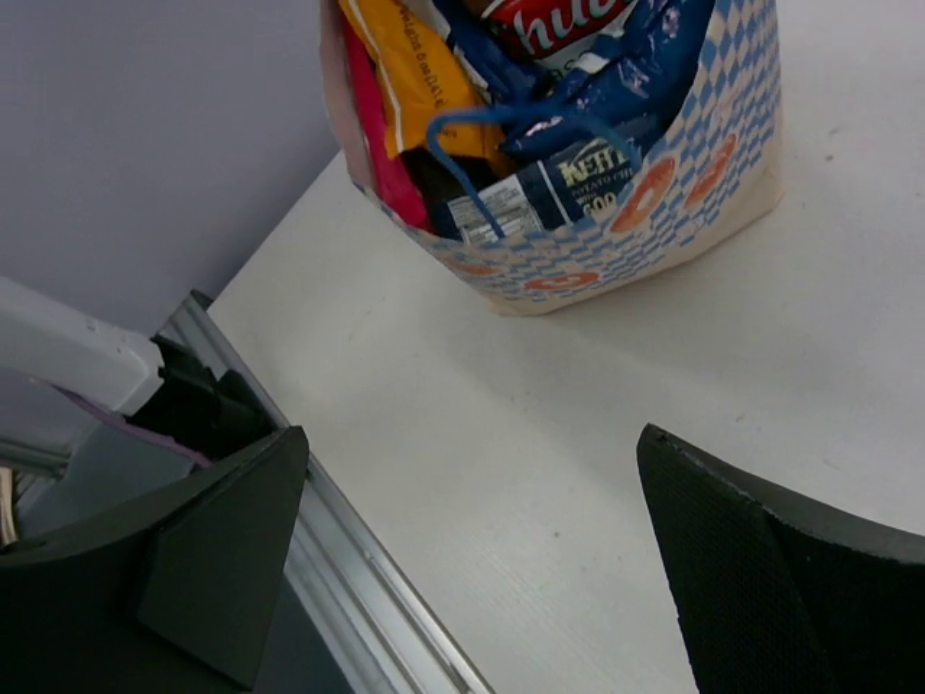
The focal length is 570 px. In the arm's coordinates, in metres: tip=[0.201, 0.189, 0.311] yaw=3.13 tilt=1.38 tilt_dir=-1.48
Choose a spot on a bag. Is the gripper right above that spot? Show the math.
Bag: pixel (680, 201)
Going straight down, the gripper lands at: (682, 562)
Offset right in the image ≈ 0.052 m
Offset up in the image ≈ 0.202 m
Image right, in the arm's axes = (cos(yaw), sin(yaw)) = (cos(3.13), sin(3.13)) = (-1.000, 0.012)
Image up, in the arm's axes = (-sin(yaw), cos(yaw)) = (-0.012, -1.000)
Move = offset right × image right + offset up × image up = 0.052 × (-1.000, 0.012) + 0.202 × (-0.012, -1.000) = (-0.054, -0.201) m
Goal = tip + move = (0.201, 0.189) + (-0.054, -0.201) = (0.147, -0.012) m
Distance to move = √((-0.054)² + (-0.201)²) = 0.208 m
Lined up (within 0.02 m)? 0.208 ≥ 0.02, so no
